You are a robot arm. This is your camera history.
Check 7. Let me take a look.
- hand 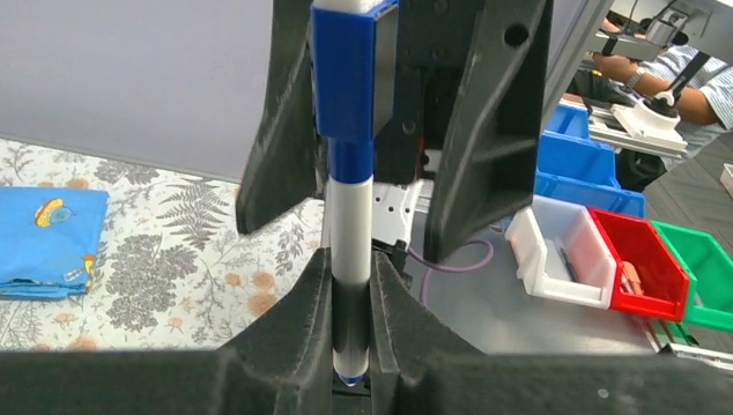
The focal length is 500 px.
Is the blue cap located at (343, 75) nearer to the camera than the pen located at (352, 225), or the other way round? the blue cap
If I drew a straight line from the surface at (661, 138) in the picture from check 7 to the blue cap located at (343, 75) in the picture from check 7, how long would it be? 141 cm
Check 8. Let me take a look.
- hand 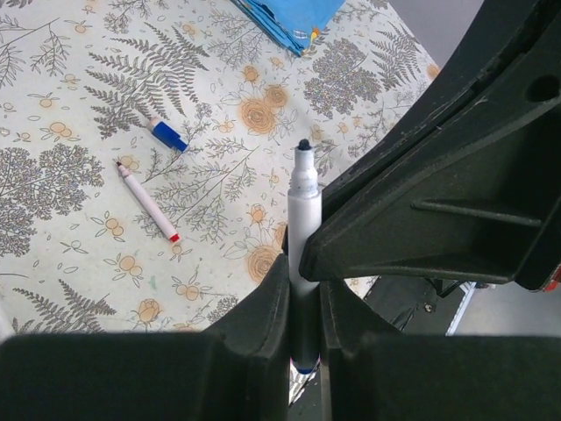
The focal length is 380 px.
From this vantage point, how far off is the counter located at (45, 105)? 34 cm
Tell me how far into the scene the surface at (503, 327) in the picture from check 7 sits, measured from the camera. 69 cm
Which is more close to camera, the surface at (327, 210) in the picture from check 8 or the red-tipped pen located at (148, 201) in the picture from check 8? the surface at (327, 210) in the picture from check 8
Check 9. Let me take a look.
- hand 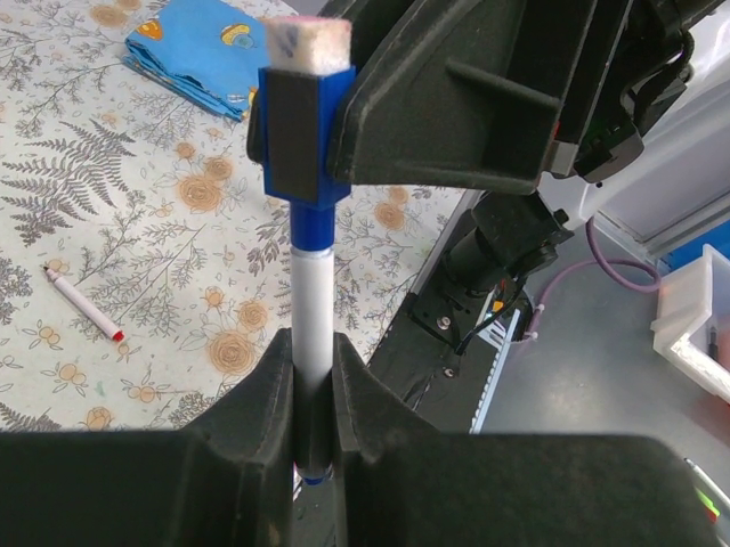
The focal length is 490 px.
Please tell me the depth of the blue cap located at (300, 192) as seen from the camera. 9 cm
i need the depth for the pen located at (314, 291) 10 cm
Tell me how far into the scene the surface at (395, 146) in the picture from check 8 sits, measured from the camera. 11 cm
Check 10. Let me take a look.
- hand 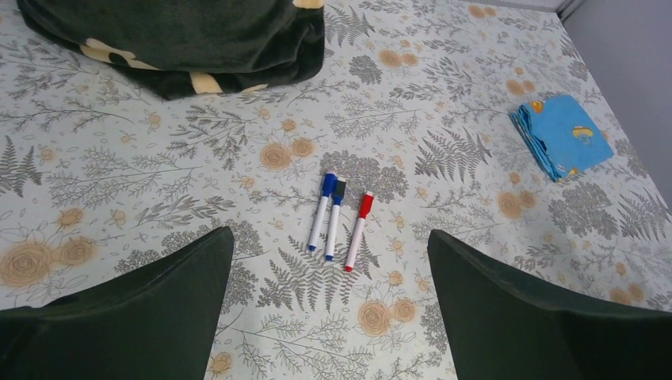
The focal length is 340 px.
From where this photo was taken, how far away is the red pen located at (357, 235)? 43 cm
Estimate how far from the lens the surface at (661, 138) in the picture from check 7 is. 127 cm
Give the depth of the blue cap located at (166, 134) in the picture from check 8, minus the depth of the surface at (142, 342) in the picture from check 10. 29 cm
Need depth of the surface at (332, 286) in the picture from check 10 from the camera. 40 cm
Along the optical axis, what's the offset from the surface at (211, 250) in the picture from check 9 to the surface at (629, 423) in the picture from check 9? 13 cm
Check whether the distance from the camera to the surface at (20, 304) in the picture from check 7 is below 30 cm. no
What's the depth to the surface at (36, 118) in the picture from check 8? 34 cm
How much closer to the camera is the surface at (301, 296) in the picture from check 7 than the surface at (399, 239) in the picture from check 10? 35 cm
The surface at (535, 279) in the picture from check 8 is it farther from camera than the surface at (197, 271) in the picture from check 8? no
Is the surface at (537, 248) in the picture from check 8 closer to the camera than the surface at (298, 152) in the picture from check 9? no
